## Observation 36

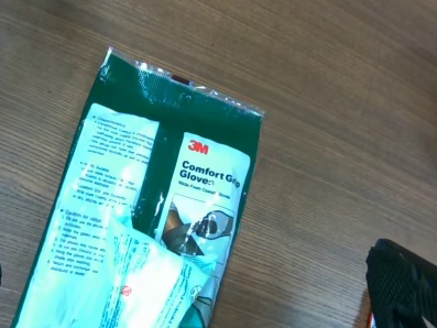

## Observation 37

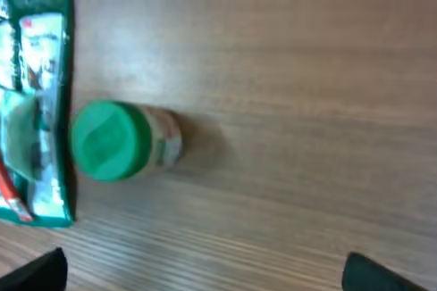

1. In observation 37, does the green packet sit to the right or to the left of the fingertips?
left
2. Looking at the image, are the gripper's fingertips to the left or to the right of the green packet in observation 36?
right
